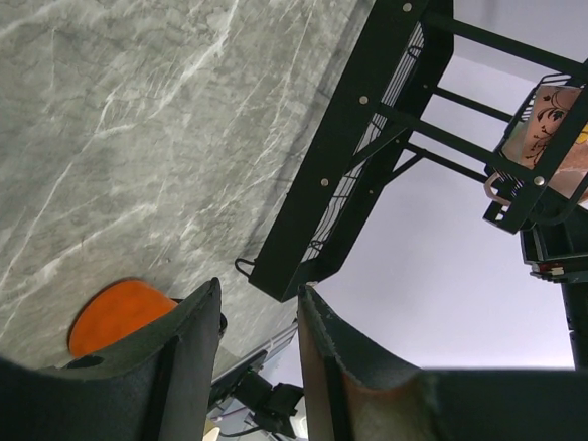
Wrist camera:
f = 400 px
Question: Is the gripper more to the left than the orange mug seen at [115, 312] is?
Answer: no

Question: Is the gripper more to the left than the pink mug seen at [548, 126] is?
Answer: yes

Question: Is the gripper more to the left than the rack seen at [356, 151] is?
Answer: yes

